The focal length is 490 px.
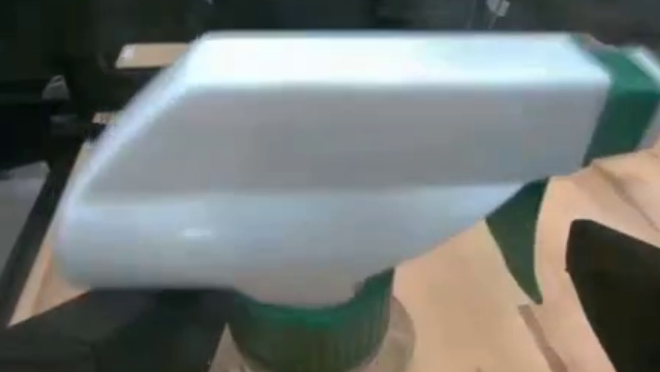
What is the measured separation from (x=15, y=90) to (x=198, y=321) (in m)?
0.609

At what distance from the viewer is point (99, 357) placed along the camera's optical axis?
6.1 centimetres

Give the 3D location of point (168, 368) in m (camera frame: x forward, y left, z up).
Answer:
(0.079, 0.025, -0.028)

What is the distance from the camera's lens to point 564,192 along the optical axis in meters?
0.479

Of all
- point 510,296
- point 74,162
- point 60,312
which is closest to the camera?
point 60,312

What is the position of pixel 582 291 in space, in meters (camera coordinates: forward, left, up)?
(0.100, -0.053, -0.022)

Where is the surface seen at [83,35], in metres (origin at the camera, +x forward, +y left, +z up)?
(0.549, 0.276, 0.170)

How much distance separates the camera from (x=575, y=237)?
10.3 cm

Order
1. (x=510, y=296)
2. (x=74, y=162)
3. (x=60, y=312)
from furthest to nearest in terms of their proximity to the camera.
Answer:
(x=74, y=162), (x=510, y=296), (x=60, y=312)

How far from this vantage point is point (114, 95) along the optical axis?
1.933ft

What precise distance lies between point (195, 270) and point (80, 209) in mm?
18

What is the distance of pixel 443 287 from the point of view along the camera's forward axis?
1.266ft

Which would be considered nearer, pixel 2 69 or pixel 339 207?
pixel 339 207

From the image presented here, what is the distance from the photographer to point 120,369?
6.6 centimetres

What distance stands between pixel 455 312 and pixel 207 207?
331mm

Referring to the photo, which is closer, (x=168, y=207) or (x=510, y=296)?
(x=168, y=207)

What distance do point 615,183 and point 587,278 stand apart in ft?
1.528

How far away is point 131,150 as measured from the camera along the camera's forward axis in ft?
0.220

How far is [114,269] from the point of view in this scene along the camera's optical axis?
0.072m

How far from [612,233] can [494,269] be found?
1.055 ft

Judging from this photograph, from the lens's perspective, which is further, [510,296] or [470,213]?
[510,296]

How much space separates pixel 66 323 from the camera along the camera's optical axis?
6.5 centimetres
